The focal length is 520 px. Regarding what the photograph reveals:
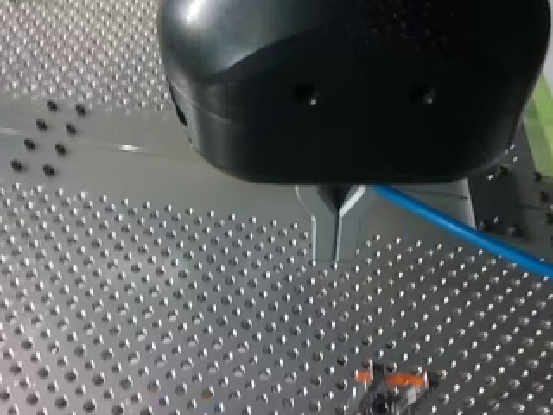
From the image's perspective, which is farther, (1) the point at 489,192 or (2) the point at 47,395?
(1) the point at 489,192

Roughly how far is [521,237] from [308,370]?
259 mm

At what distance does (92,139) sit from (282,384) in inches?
12.46

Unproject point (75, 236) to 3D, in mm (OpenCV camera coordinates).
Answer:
(-176, 25, 467)

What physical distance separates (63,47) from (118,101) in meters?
0.117

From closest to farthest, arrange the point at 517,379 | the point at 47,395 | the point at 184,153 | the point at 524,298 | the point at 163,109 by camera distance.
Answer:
the point at 47,395 → the point at 517,379 → the point at 524,298 → the point at 184,153 → the point at 163,109

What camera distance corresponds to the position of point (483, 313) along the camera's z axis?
0.454m

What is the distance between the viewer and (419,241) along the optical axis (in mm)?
499

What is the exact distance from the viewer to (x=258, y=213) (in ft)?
1.648

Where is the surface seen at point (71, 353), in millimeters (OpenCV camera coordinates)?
(-153, 110, 398)

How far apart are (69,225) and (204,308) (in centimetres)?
14.6

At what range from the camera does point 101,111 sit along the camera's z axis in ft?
1.879

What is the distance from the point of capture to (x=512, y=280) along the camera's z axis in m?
0.480

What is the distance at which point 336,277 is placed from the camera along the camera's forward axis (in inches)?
18.23

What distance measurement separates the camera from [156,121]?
0.570m

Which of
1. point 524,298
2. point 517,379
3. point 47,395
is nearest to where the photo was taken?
point 47,395

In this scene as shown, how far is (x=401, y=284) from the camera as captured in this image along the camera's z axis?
465mm

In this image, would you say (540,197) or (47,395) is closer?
(47,395)

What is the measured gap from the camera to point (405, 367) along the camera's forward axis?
16.29 inches

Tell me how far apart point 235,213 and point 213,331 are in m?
0.123

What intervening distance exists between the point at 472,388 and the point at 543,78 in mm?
470

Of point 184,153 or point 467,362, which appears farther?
point 184,153

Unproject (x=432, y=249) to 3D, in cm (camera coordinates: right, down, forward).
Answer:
(14.9, 4.0, 49.4)
